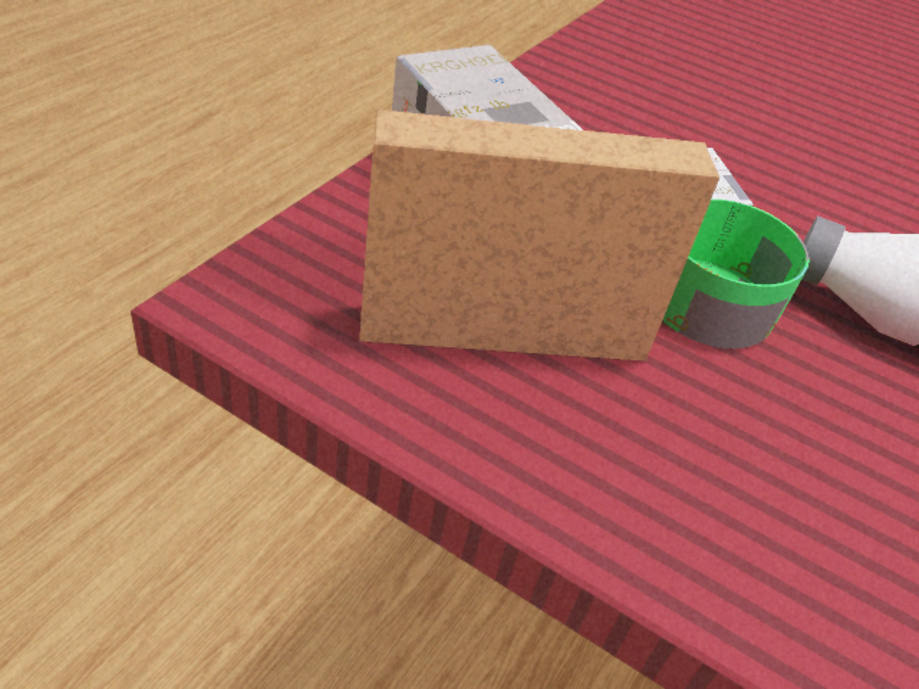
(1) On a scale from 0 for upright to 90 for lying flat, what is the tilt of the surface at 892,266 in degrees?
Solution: 43
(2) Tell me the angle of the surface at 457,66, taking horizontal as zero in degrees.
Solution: 0
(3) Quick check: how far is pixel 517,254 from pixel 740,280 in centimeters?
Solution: 15
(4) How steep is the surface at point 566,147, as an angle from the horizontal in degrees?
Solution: 0
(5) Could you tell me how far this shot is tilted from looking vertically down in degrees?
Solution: 46
